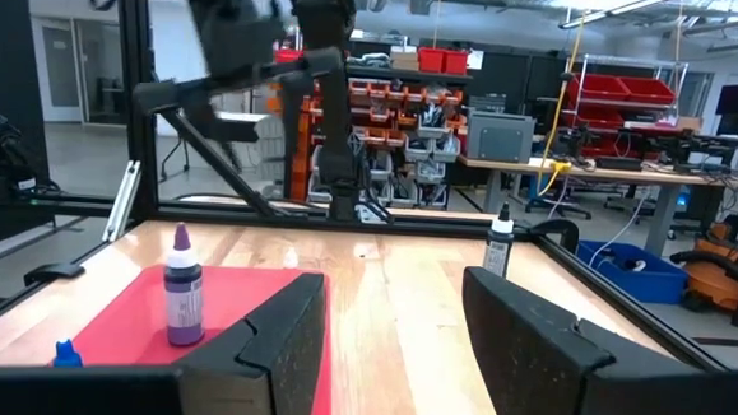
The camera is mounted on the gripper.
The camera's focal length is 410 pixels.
Q1. I'd like the distance from the camera to the surface at x=458, y=219. (in m)
A1. I'd estimate 0.86 m.

Q2. Depth to the surface at x=708, y=141, please. (in m)
A2. 2.94 m.

Q3. Does the surface at x=19, y=37 fall at a range of less than 4 m from the camera? (Y/N)
A3. Y

Q4. Farther one, the surface at x=1, y=201 or the surface at x=655, y=13?
A4. The surface at x=655, y=13 is the more distant one.

Q5. Based on this photo, what's the distance between the surface at x=431, y=55 and the surface at x=458, y=219 in m?
A5. Best guess: 1.57 m.

Q6. What is the depth value of the surface at x=246, y=386 in m?
A6. It's roughly 0.05 m from the lens.

Q7. what is distance of the surface at x=431, y=55 to the camera
(in m)
A7. I'd say 2.18 m.

Q8. Taking depth into account, what's the distance between the surface at x=246, y=386 and the surface at x=655, y=13 in m?
A8. Looks like 5.51 m.

